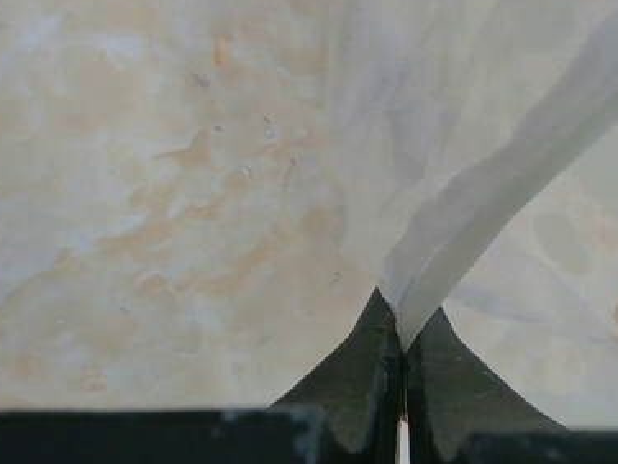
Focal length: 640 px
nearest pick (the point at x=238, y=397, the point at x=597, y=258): The point at x=238, y=397.
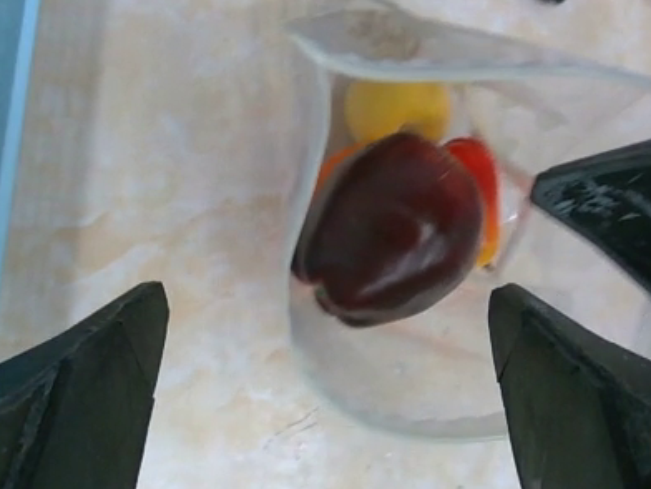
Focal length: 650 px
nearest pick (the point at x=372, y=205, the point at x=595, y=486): The point at x=595, y=486.
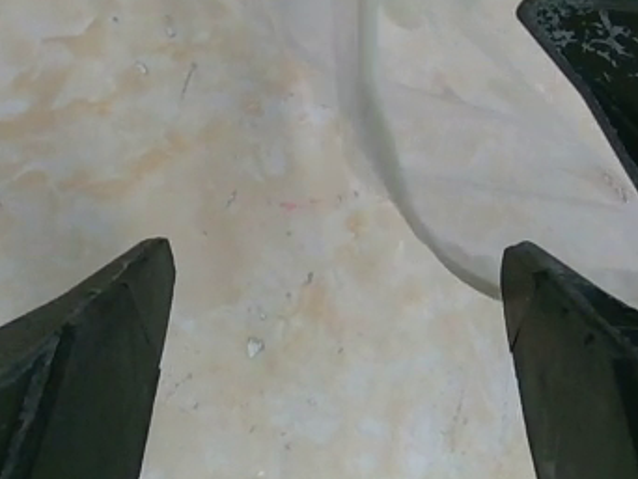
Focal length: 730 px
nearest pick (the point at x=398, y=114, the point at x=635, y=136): The point at x=635, y=136.
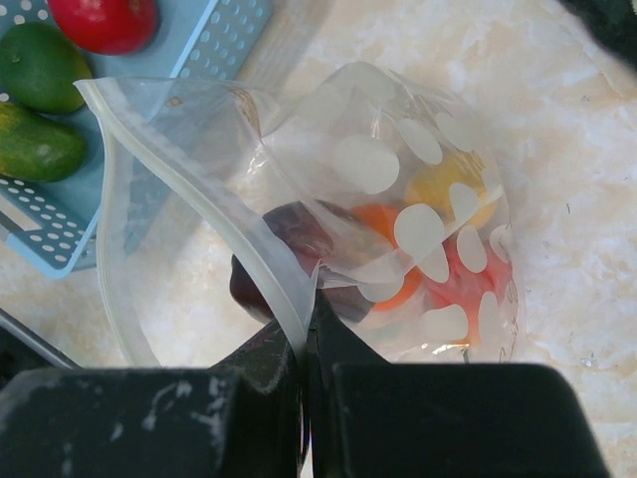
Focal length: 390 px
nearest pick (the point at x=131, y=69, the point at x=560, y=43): The point at x=560, y=43.
